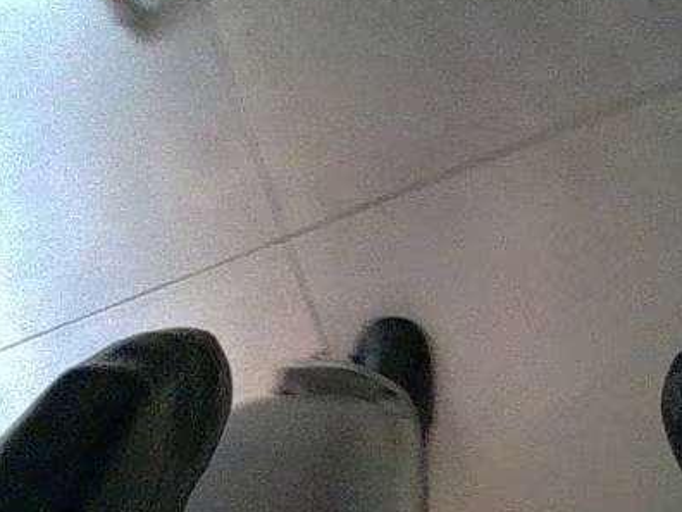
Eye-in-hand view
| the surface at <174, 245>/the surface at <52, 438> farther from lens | the surface at <174, 245> |
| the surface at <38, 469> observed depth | 66 millimeters |
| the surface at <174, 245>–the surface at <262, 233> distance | 80 millimeters |
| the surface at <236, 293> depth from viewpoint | 621 millimeters |
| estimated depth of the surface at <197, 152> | 655 millimeters |
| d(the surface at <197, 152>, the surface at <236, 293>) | 137 millimeters |
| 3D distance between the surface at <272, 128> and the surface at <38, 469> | 593 millimeters |
